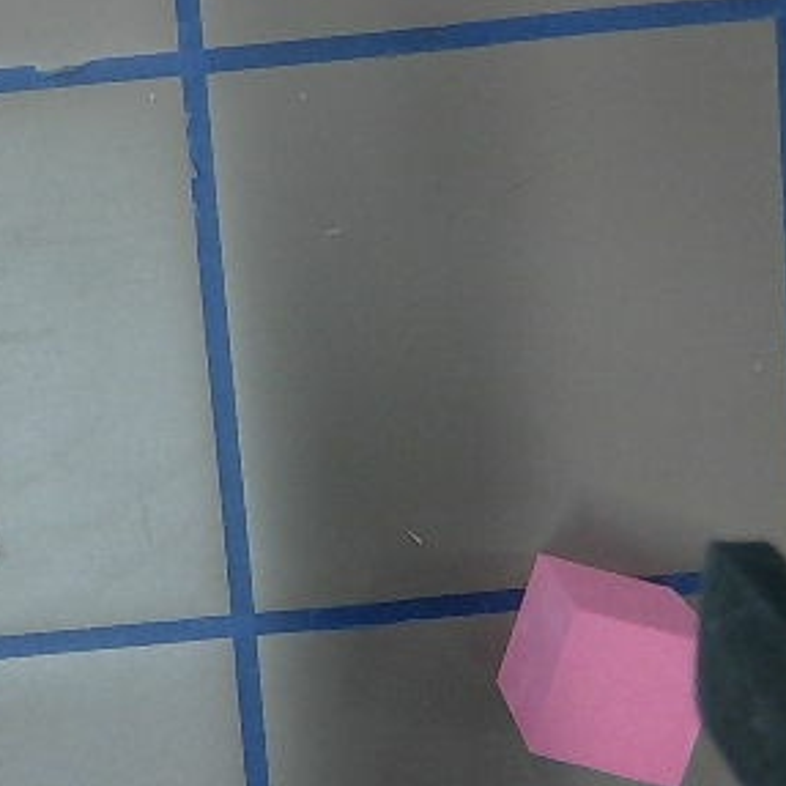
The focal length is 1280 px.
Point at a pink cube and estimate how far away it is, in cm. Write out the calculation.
Pixel: (603, 644)
Opposite edges: (581, 766), (632, 578)
Size in pixels = √((632 − 581)² + (766 − 578)²) = 195 px
Actual size ≈ 7.6 cm
Distance = focal length × actual size ÷ size in pixels = 1280 × 7.6 ÷ 195 = 49.9 cm
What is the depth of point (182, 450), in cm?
52.8
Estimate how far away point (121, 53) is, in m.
0.510
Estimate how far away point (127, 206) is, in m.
0.516
